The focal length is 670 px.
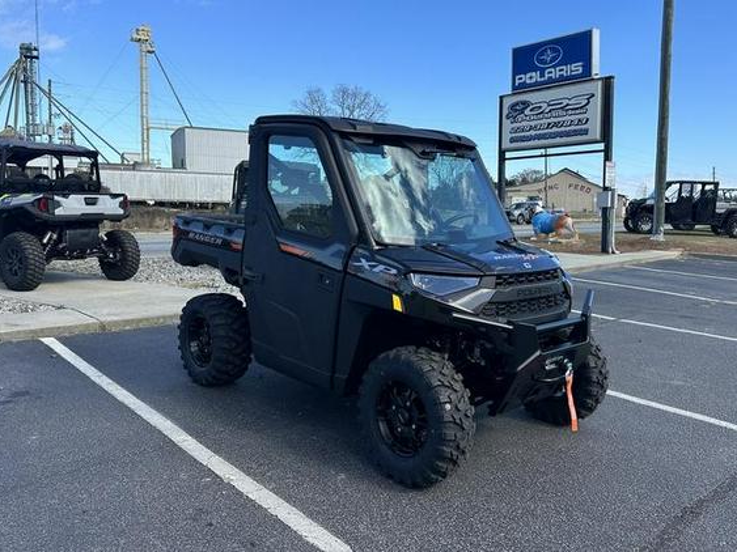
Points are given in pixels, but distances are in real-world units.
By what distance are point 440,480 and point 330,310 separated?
3.93 feet

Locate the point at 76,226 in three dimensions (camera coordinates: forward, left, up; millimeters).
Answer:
(10732, 4573, 770)

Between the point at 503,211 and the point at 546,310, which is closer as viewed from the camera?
the point at 546,310

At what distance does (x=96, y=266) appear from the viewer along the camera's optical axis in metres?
14.0

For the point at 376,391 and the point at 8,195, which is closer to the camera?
the point at 376,391

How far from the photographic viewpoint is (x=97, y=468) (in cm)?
396

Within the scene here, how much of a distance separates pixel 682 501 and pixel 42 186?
10.4 m

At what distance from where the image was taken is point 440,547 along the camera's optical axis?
3109 millimetres

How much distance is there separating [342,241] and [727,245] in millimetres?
21712

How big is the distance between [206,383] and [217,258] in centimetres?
102

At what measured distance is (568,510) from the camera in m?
3.47

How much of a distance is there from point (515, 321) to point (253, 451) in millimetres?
1824

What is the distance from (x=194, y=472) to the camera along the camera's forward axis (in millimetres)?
3915

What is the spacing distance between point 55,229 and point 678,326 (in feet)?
30.3

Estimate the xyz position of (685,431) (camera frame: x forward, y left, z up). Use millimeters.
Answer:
(4678, -2240, -1097)

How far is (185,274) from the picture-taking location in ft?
42.6

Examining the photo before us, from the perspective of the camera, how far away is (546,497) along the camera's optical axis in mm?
3627

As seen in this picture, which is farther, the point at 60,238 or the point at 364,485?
the point at 60,238

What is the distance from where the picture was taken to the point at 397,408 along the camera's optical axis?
12.7 ft

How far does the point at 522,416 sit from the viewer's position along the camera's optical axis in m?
4.92

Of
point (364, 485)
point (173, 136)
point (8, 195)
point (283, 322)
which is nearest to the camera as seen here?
point (364, 485)

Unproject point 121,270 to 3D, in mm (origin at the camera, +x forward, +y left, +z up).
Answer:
(11443, 4142, 99)

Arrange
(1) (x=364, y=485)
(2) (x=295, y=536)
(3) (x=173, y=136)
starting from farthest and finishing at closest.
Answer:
(3) (x=173, y=136) > (1) (x=364, y=485) > (2) (x=295, y=536)
